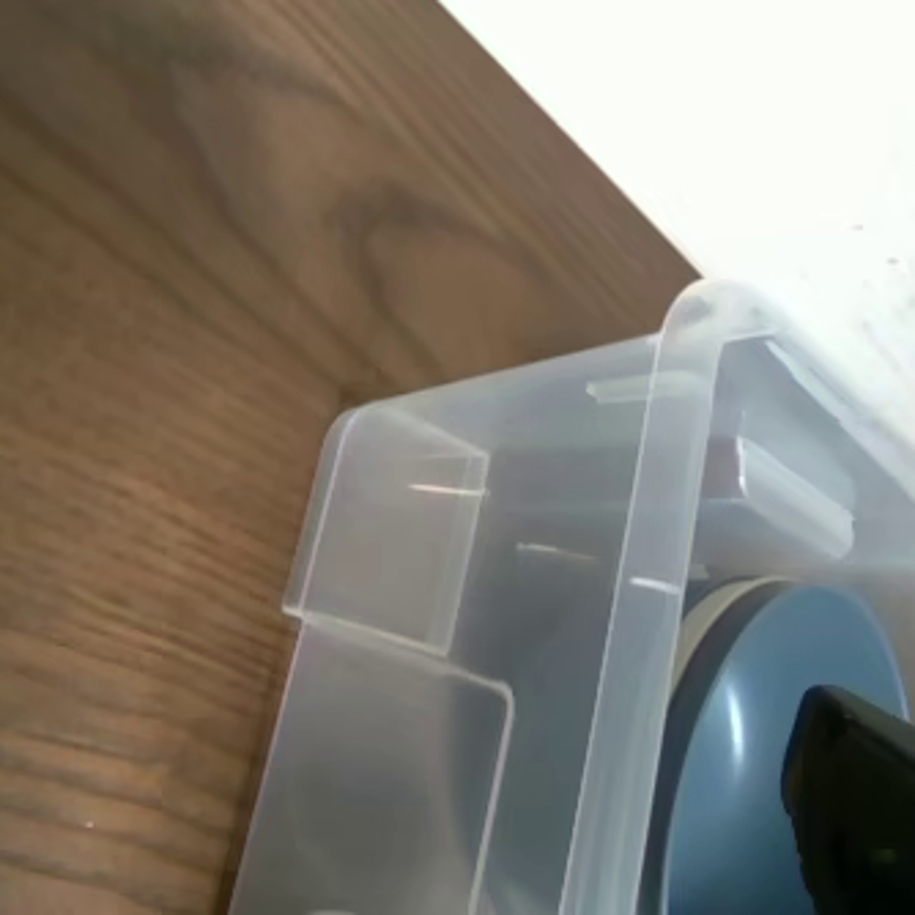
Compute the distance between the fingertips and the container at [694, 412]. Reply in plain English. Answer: The Euclidean distance from the gripper fingertips to the container at [694, 412] is 0.121 m.
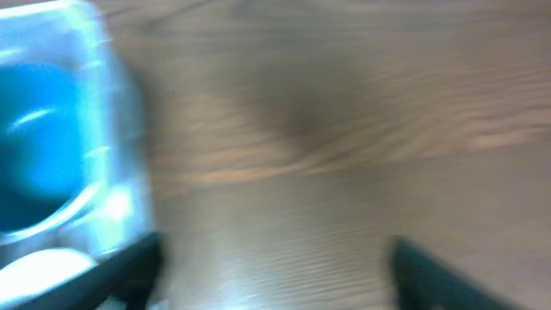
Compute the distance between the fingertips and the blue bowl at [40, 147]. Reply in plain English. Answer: The Euclidean distance from the gripper fingertips to the blue bowl at [40, 147] is 0.395 m.
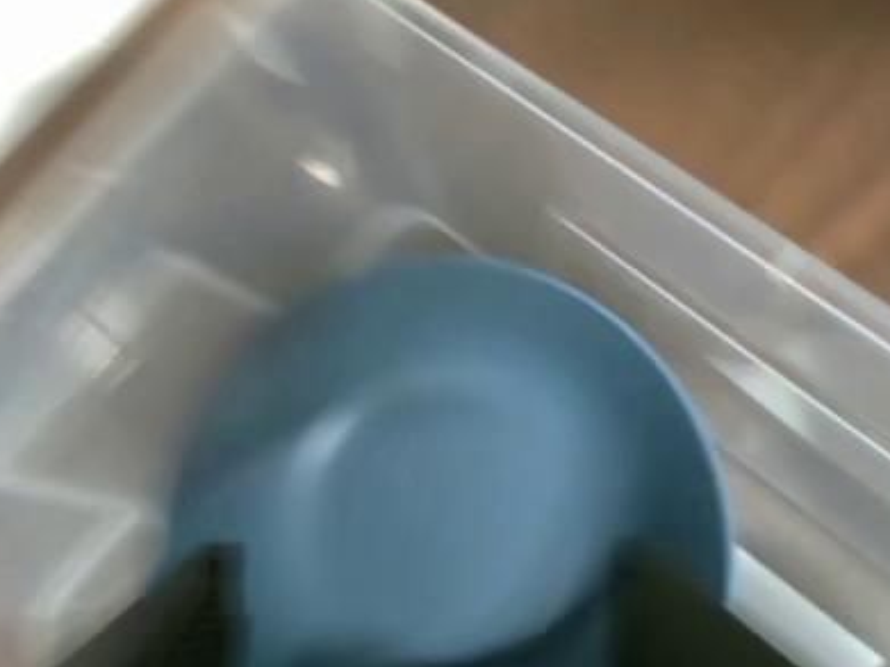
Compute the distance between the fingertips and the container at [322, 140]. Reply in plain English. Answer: The Euclidean distance from the gripper fingertips to the container at [322, 140] is 0.179 m.
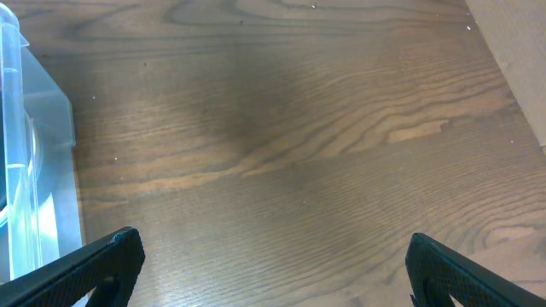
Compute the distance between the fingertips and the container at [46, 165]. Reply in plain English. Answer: The Euclidean distance from the gripper fingertips to the container at [46, 165] is 0.347 m.
